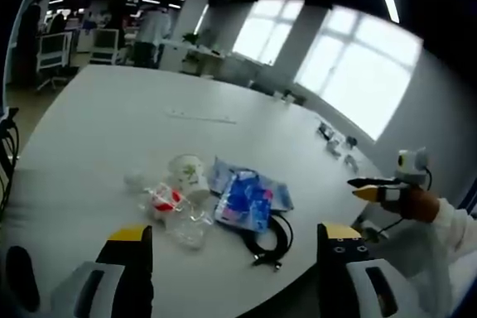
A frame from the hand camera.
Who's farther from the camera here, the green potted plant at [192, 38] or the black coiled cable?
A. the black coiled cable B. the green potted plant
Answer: B
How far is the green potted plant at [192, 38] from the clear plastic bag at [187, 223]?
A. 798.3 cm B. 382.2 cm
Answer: B
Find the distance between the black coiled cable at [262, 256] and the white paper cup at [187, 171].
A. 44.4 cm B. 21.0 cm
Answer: B
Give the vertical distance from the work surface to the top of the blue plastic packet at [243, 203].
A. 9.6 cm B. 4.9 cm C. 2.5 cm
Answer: B
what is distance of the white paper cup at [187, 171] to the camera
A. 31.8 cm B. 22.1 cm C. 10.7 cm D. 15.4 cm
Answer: A
